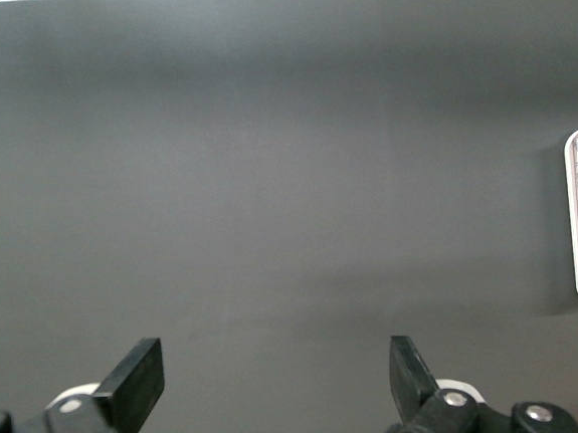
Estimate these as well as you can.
(1) The spot at <358, 201> — depth?
Solution: 572 mm
(2) What distance separates the spot at <423, 25> from the spot at <374, 78>?
Solution: 105 mm
(3) Report the depth value at the spot at <374, 78>.
Solution: 559 mm
(4) Please report the distance between the lens and the spot at <362, 246>.
Solution: 576 mm
(5) How far does the spot at <423, 25> lie from the point of view of this shot?
Solution: 554 mm
(6) What is the distance between the camera and the spot at <486, 376>?
Solution: 586 mm
(7) If I drew a straight line from the spot at <358, 201> to the spot at <362, 246>, how long would it be?
Solution: 67 mm
